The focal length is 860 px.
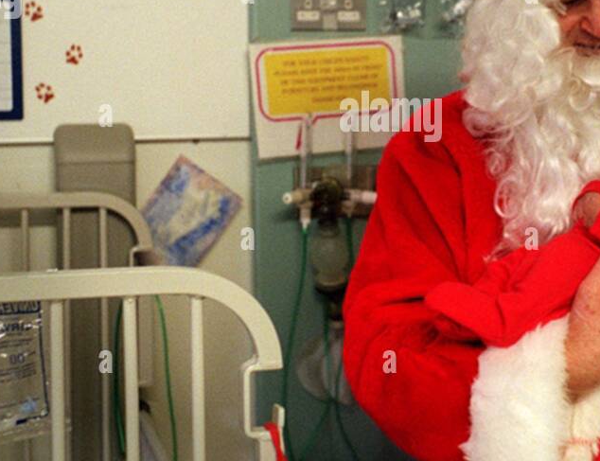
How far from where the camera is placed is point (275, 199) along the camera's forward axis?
5.49 feet

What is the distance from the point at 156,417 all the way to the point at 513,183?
910 millimetres

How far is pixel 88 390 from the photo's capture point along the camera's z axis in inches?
62.1

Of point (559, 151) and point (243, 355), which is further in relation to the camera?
point (243, 355)

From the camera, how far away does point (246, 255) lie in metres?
1.70

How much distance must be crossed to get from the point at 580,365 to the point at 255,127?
91 centimetres

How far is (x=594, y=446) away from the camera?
92cm

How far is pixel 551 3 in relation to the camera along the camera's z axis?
108 centimetres

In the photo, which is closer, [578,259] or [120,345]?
[578,259]

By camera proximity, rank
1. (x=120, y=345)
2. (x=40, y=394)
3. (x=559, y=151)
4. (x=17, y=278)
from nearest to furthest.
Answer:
(x=17, y=278)
(x=559, y=151)
(x=40, y=394)
(x=120, y=345)

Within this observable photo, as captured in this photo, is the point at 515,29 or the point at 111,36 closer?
the point at 515,29

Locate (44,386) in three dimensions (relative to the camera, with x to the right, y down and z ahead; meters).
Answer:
(-0.36, 0.22, 1.30)

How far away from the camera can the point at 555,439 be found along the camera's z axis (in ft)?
2.96

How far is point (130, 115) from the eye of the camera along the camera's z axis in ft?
5.39

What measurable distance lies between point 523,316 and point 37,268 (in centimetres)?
101

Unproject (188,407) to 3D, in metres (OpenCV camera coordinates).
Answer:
(-0.21, 0.34, 1.73)

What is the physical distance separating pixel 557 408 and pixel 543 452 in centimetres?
5

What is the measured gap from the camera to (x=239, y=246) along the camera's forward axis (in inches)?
66.8

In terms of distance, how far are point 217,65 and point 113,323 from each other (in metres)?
0.51

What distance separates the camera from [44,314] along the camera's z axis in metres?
1.31

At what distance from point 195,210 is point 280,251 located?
0.18m

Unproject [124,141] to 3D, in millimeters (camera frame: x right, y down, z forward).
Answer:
(-319, -165, 1614)

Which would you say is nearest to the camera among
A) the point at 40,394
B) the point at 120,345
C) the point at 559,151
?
the point at 559,151
